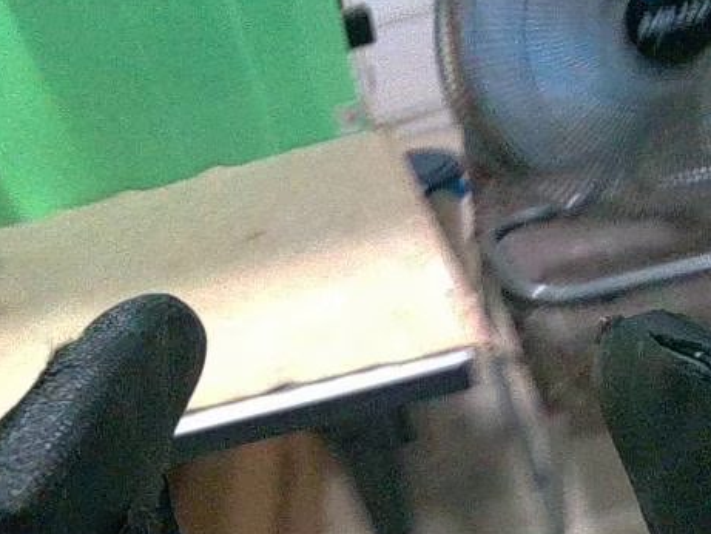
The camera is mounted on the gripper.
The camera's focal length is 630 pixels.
How far is the point at x=245, y=101 to the point at x=673, y=153 (centimeters)? Use a full sentence.
The 3D distance between the point at x=245, y=101 and the point at x=673, y=153 comes to 52.1 cm.

How far away from the viewer does the point at x=245, y=101 sit (centimeters)? Use a full sentence.
The point at x=245, y=101 sits 52.4 cm from the camera.

How far off is the point at x=324, y=156 from whoever took this picture (centimeters)? Use a full sentence.
The distance from the camera to the point at x=324, y=156 comes out to 51.3 cm.

How far from the camera would you say the point at x=327, y=391 is (centimeters)? Use a full sentence.
The depth of the point at x=327, y=391 is 28.0 cm.

